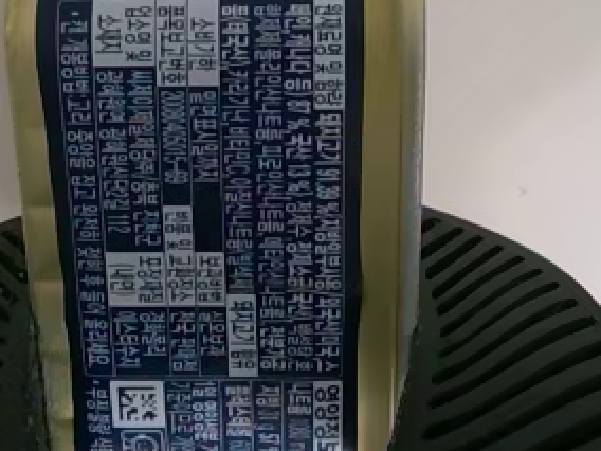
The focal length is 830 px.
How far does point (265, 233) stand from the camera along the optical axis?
0.097m

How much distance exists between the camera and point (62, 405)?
4.04 inches

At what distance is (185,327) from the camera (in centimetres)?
10.0

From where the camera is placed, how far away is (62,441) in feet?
0.342

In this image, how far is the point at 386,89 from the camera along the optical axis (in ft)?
0.304

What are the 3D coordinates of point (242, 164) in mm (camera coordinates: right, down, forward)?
(-7, -7, 95)

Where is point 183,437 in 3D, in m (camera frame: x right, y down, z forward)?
(-0.015, 0.028, 0.109)

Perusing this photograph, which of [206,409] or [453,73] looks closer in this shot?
[206,409]

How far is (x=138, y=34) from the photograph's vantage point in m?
0.092

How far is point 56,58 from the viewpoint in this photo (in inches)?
3.65

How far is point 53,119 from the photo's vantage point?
9.4 cm

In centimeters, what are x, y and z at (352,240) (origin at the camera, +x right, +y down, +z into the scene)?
(0.6, 0.2, 9.7)

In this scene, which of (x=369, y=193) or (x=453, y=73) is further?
(x=453, y=73)

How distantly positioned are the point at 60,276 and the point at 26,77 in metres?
0.023

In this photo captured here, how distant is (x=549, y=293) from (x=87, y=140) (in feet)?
0.188

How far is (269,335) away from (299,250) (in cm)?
1.2

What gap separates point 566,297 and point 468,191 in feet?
0.307

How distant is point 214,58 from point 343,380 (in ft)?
0.136

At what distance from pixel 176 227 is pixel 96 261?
11mm

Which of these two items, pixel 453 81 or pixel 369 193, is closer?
pixel 369 193

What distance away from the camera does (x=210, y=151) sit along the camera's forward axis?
95 millimetres
